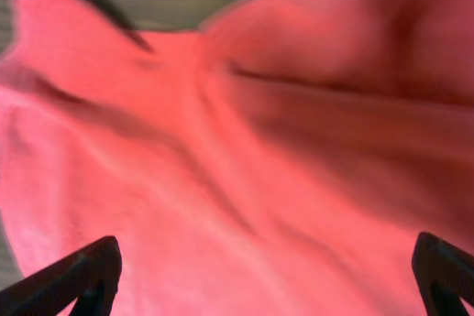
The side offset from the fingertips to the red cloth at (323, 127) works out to 4.0 cm right.
